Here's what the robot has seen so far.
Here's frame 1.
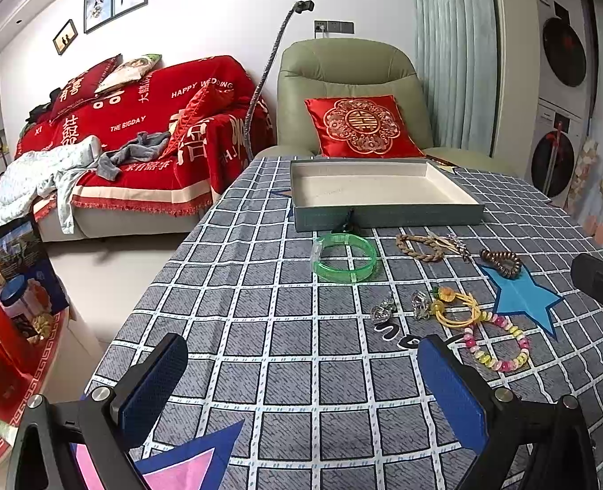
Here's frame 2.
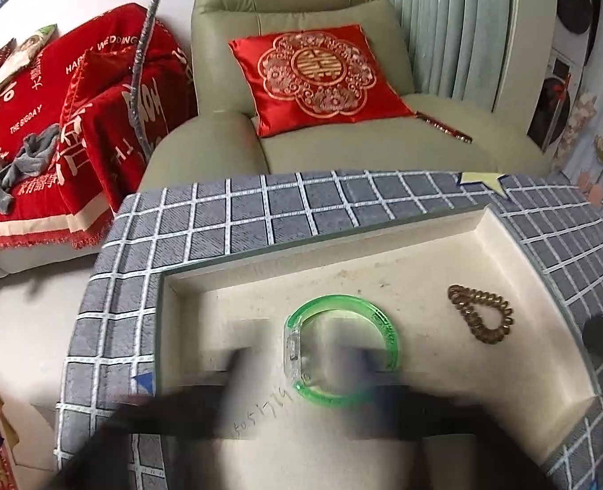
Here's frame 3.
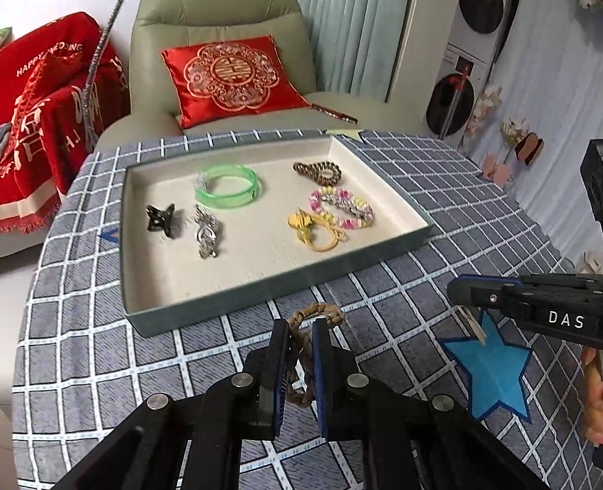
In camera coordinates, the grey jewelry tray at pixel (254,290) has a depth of 0.196 meters.
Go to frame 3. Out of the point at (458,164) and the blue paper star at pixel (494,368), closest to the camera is the blue paper star at pixel (494,368).
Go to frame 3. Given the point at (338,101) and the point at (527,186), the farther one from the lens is the point at (527,186).
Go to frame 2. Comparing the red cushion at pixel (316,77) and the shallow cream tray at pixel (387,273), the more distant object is the red cushion.
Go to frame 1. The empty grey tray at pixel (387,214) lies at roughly 0.352 meters from the camera.
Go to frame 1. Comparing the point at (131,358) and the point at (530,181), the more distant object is the point at (530,181).
